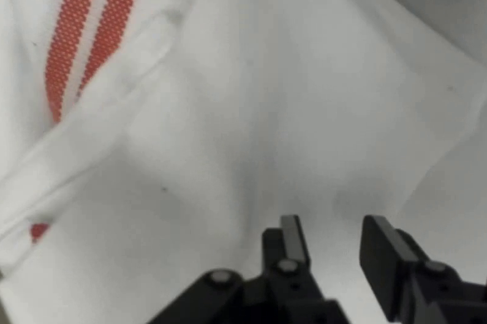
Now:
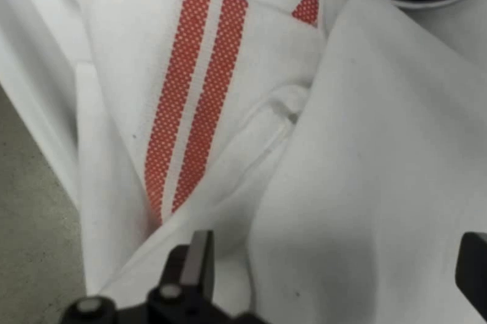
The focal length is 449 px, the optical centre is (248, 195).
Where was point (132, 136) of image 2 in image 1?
[32, 44]
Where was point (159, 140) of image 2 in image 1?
[60, 51]
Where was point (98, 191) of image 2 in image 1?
[1, 99]
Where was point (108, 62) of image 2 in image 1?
out of view
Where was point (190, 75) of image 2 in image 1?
out of view
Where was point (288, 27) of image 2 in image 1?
out of view
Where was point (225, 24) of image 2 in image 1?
out of view
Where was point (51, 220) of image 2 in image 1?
hidden
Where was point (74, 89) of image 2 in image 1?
out of view
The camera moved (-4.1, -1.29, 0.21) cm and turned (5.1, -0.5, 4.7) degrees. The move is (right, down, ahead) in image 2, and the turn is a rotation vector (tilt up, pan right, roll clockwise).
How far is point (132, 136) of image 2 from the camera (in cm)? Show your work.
In image 1: (32, 44)
Lens distortion: small
Without the rotation = (32, 44) rotated by (-5.1, 0.5, -4.7) degrees = (32, 105)
Disparity in x = 32 - 132 = -100 px
Pixels from centre = 32 - 248 = -216 px
Depth = (focal length * move right - pixels from centre * move ahead) / disparity = (449 * (-4.1) - (-216) * 0.21) / (-100) = (-1840.9 - (-45.36)) / (-100) = -1795.54 / (-100) = 18.0 cm
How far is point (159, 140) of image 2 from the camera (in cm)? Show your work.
In image 1: (60, 51)
Lens distortion: small
Without the rotation = (60, 51) rotated by (-5.1, 0.5, -4.7) degrees = (59, 110)
Disparity in x = 59 - 159 = -100 px
Pixels from centre = 59 - 248 = -189 px
Depth = (focal length * move right - pixels from centre * move ahead) / disparity = (449 * (-4.1) - (-189) * 0.21) / (-100) = (-1840.9 - (-39.69)) / (-100) = -1801.21 / (-100) = 18.0 cm
